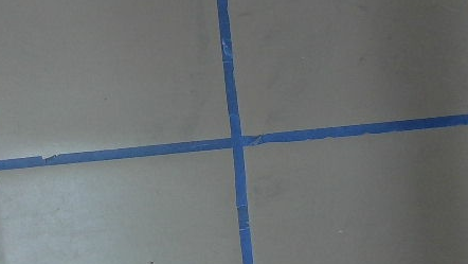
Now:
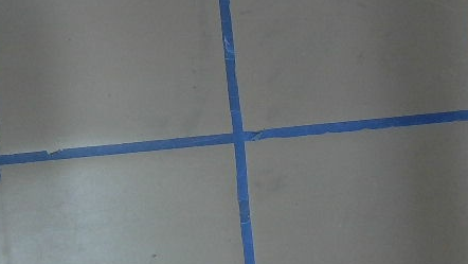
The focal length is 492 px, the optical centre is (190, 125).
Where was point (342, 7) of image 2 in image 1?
[343, 9]
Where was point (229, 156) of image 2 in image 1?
[227, 161]
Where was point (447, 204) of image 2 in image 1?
[449, 209]
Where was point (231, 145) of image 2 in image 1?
[229, 150]
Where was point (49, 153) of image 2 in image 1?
[44, 158]
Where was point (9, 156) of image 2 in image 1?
[3, 161]
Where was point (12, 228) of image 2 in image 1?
[6, 235]
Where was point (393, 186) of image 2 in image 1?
[394, 191]
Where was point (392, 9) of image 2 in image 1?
[393, 10]
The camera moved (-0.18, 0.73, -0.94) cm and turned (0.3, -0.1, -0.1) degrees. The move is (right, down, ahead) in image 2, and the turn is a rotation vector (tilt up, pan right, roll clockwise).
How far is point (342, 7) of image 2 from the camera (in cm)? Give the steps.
Same point in image 1: (343, 9)
Lens distortion: small
Corrected for the turn = (343, 9) rotated by (-0.3, 0.1, 0.1) degrees = (344, 12)
Disparity in y = 12 - 7 = 5 px, too small to triangulate
Depth by eye ≈ 47.5 cm
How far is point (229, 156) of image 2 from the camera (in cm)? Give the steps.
Same point in image 1: (227, 161)
Lens distortion: small
Corrected for the turn = (227, 161) rotated by (-0.3, 0.1, 0.1) degrees = (228, 164)
Disparity in y = 164 - 156 = 8 px, too small to triangulate
Depth by eye ≈ 48.5 cm
